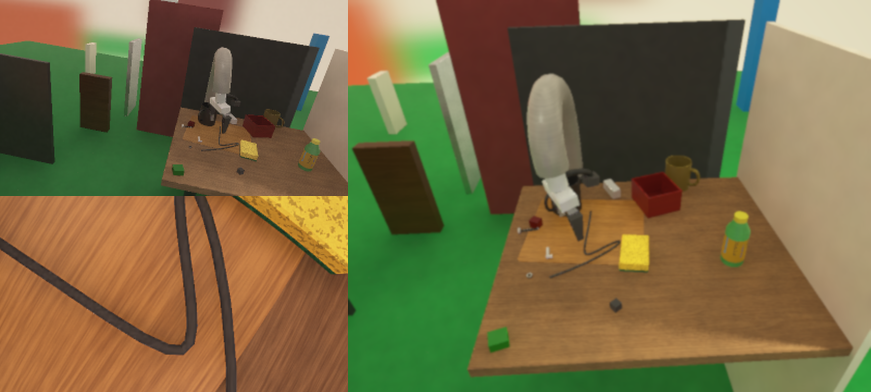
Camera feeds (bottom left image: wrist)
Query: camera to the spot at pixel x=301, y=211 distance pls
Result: 168 mm.
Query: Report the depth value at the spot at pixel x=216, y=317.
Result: 195 mm.
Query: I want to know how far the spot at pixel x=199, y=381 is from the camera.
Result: 195 mm.
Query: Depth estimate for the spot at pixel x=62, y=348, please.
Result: 192 mm.
